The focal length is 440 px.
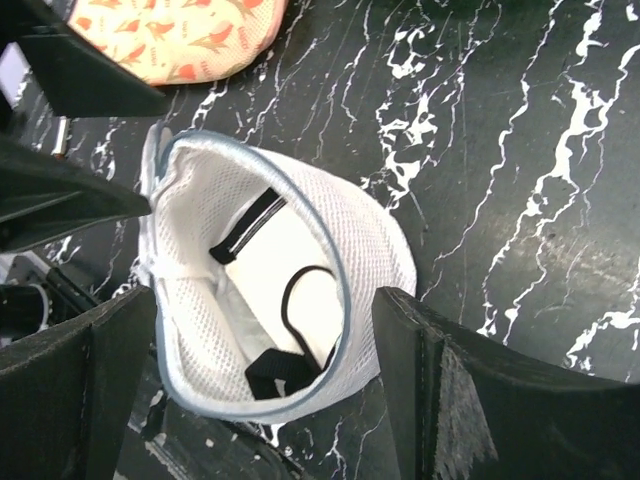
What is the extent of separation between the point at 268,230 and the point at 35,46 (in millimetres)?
182

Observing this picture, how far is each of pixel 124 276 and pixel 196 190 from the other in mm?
231

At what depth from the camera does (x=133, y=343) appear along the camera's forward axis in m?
0.120

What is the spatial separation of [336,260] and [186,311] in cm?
11.0

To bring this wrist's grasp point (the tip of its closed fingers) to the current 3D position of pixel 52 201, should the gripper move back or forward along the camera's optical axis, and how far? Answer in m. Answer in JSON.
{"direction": "forward", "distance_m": 0.052}

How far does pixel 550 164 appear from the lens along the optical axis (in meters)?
0.288

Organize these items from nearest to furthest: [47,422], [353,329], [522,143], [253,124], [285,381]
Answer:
[47,422]
[353,329]
[285,381]
[522,143]
[253,124]

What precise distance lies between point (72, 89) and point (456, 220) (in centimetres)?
26.5

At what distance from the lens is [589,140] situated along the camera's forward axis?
28.1 centimetres

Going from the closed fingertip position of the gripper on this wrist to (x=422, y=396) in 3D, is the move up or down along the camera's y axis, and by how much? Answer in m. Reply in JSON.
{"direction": "down", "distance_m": 0.017}

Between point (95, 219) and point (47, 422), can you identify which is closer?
point (47, 422)

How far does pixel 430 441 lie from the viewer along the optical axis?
96 mm

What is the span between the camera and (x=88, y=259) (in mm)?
480

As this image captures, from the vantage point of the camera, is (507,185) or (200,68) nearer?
(507,185)

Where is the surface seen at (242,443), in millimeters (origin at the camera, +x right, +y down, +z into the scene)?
(-66, 171, 358)

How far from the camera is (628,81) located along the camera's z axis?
0.276 metres

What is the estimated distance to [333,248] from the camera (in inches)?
8.30

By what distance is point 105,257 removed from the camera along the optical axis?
467mm

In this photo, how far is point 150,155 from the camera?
0.955 ft

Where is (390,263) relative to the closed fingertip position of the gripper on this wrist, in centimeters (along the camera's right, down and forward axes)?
(6.2, -0.5, 11.6)

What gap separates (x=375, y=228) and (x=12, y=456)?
0.742ft

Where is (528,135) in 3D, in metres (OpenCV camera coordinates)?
(0.137, -0.069, 0.296)

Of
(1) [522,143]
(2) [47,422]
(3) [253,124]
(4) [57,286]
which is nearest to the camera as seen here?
(2) [47,422]

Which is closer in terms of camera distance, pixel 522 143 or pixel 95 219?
pixel 95 219

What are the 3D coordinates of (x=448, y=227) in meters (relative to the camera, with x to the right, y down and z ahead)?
(0.089, -0.009, 0.310)

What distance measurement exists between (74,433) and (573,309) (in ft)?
0.902

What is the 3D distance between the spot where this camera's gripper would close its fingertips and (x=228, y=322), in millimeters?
155
